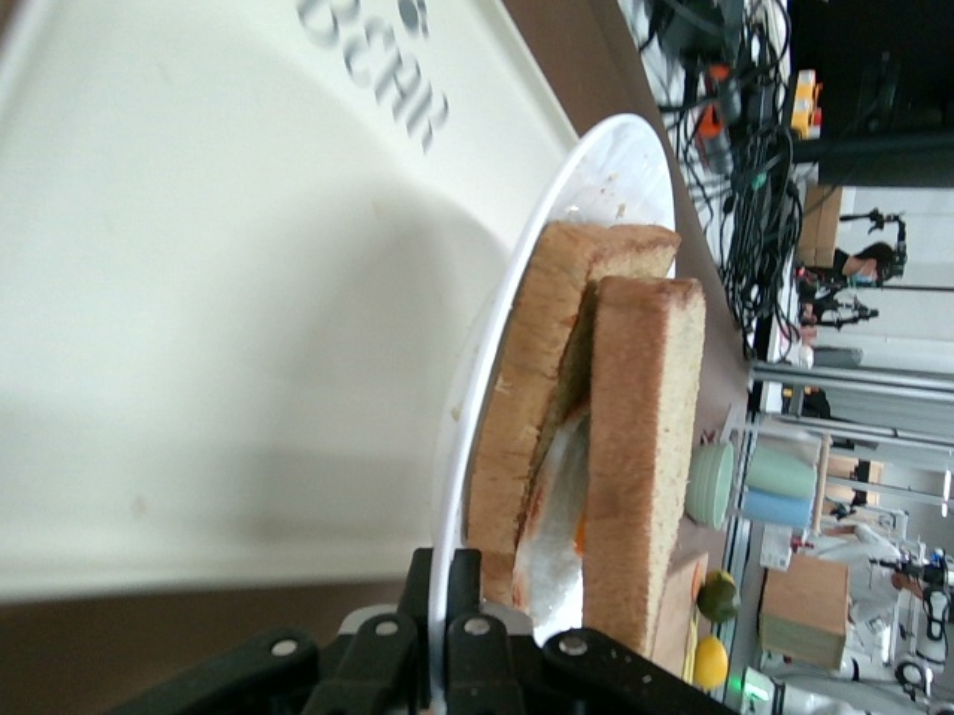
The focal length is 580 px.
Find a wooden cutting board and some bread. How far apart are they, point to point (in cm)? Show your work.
Wooden cutting board: at (674, 633), depth ≈ 82.8 cm
Bread: at (541, 383), depth ≈ 15.3 cm
Difference across the image ≈ 46.6 cm
Depth difference = 82.8 − 15.3 = 67.5 cm
Total distance = √(difference across the image² + depth difference²) = √(46.6² + 67.5²) = 82.0 cm
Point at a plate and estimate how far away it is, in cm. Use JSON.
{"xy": [614, 179], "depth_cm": 19.3}
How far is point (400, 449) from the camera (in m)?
0.261
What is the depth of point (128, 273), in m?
0.154
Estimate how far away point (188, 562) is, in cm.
17.8
